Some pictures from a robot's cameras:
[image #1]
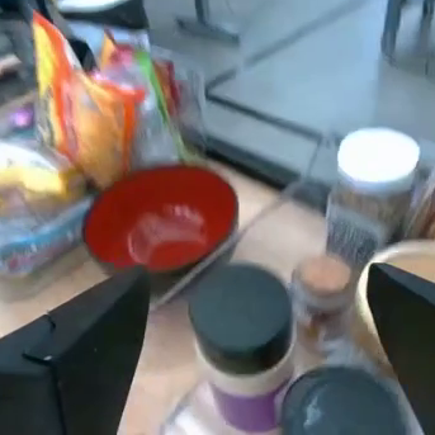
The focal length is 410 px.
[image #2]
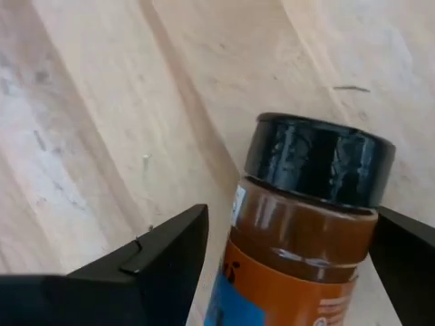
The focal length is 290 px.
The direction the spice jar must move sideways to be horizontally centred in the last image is left.
